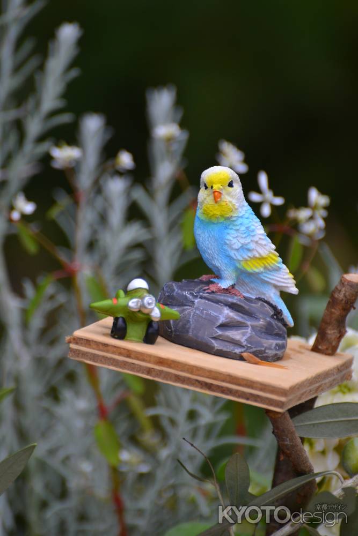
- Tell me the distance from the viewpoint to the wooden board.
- 40.8 centimeters
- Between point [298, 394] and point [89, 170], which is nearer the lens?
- point [298, 394]
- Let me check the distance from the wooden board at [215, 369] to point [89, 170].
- 29.3 centimeters
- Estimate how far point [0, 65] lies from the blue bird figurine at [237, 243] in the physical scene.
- 27.2 centimeters
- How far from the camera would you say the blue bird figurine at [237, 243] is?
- 45.4 centimeters
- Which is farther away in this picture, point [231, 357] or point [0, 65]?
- point [0, 65]
